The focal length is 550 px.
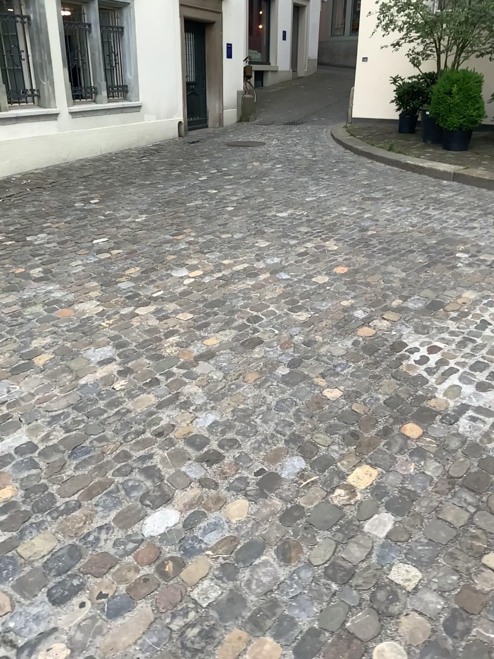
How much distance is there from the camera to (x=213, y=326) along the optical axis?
317 centimetres

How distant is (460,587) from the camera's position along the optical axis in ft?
5.36

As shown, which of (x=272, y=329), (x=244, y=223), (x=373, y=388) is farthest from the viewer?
(x=244, y=223)

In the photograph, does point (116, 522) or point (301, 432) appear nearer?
point (116, 522)

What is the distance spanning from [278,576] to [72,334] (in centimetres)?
191

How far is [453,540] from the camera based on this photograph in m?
1.79

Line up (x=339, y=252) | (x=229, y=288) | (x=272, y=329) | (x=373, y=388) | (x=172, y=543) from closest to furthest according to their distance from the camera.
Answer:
1. (x=172, y=543)
2. (x=373, y=388)
3. (x=272, y=329)
4. (x=229, y=288)
5. (x=339, y=252)

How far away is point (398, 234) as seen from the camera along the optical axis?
15.6ft

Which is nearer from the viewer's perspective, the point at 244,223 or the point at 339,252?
the point at 339,252

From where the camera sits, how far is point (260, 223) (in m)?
4.91

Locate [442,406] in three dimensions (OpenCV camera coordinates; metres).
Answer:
(0.88, 0.38, 2.46)

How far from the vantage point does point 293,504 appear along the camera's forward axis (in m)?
1.94

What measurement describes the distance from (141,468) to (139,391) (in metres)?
0.54

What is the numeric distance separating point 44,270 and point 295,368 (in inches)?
87.0

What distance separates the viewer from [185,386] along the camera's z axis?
2.62 meters

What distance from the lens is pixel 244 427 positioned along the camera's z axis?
7.69 feet

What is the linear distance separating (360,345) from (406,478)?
102 cm

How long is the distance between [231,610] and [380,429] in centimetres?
103

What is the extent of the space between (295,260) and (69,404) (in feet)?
7.21

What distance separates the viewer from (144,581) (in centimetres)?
167

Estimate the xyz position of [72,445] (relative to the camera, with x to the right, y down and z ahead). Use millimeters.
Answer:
(-709, 501, 2234)

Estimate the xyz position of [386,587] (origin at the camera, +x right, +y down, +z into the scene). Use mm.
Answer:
(419, 791, 1640)

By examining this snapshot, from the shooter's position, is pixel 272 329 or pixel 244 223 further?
pixel 244 223
